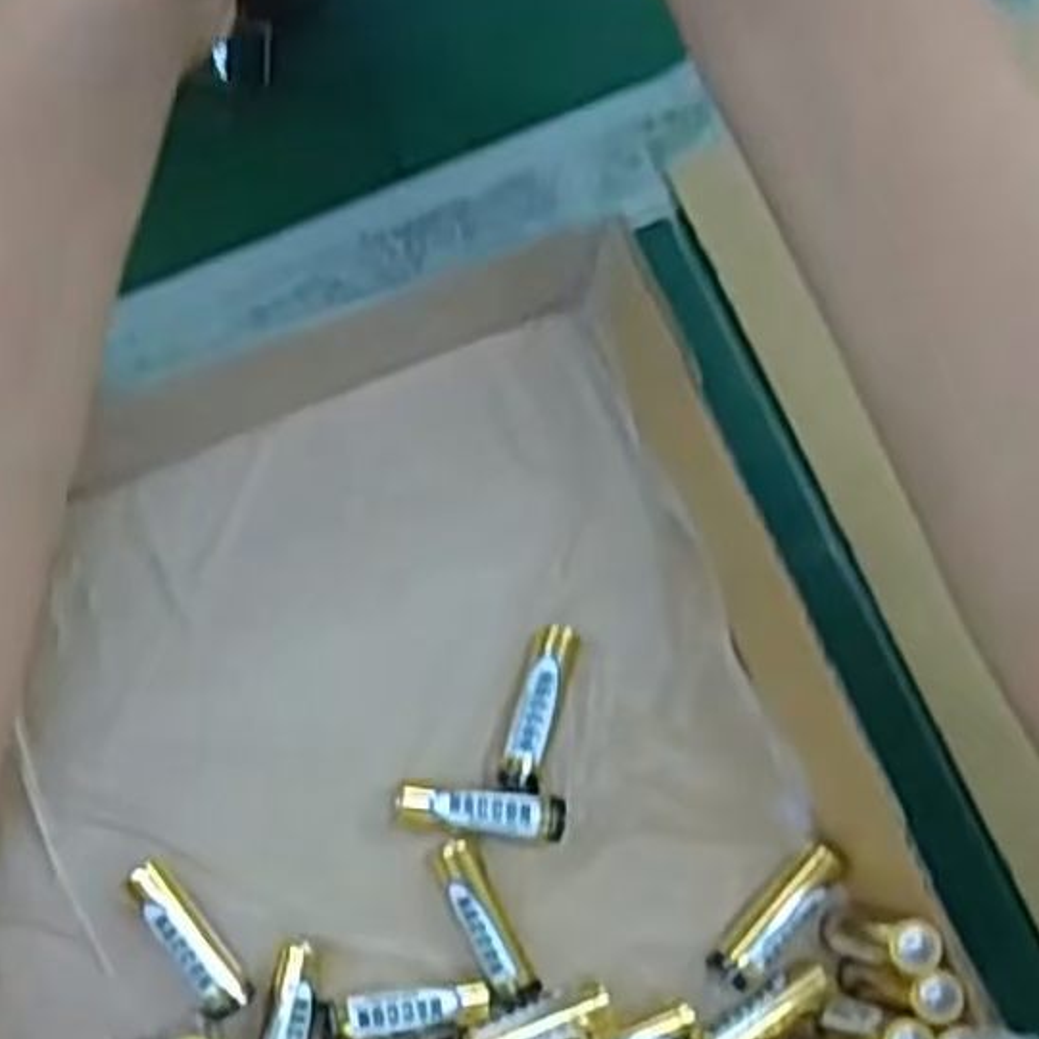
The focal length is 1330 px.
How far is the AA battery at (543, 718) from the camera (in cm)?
39.3
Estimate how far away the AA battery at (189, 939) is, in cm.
37.5
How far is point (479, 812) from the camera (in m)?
0.383
